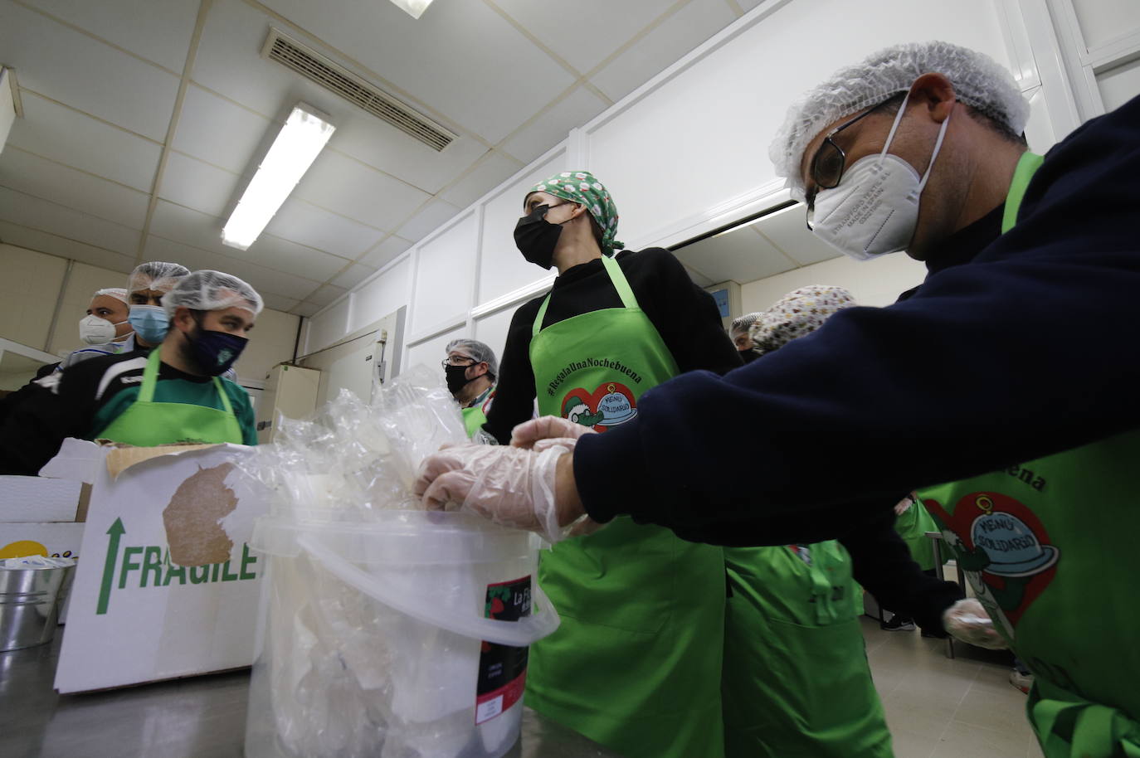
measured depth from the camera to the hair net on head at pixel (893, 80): 0.59 m.
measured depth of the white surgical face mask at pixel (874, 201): 0.59 m.
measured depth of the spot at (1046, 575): 0.43 m.
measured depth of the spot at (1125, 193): 0.33 m.
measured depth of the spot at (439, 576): 0.36 m.
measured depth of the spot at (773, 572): 0.74 m.
